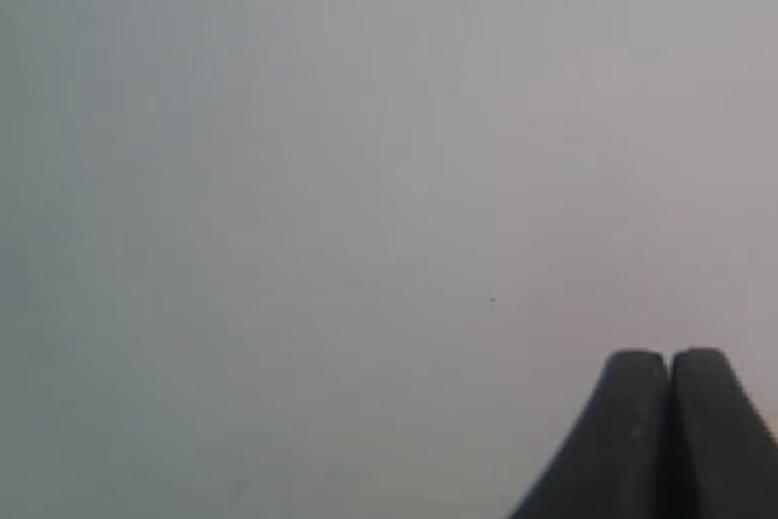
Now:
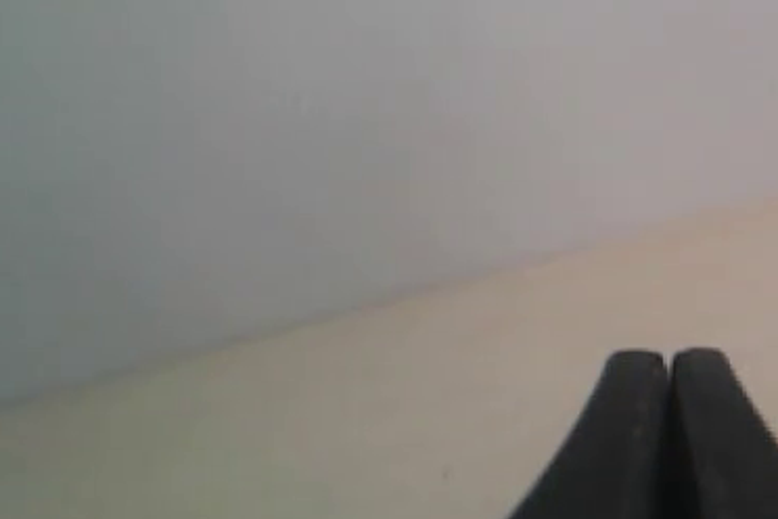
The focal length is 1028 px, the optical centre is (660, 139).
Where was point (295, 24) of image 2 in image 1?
[479, 232]
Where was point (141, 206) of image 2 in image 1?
[365, 424]
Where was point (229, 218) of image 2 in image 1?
[444, 424]
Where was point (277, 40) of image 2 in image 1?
[465, 250]
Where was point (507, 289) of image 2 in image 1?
hidden
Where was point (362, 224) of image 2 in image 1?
[565, 411]
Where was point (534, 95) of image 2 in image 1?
[706, 260]
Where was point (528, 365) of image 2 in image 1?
out of view
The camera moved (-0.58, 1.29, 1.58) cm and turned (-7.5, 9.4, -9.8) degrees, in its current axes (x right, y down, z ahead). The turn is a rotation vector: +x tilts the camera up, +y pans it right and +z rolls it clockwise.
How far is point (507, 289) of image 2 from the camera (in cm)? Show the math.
In image 1: hidden, so can't triangulate
Estimated depth ≈ 64.9 cm
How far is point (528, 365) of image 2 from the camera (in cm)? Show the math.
In image 1: out of view, so can't triangulate
Estimated depth ≈ 56.0 cm
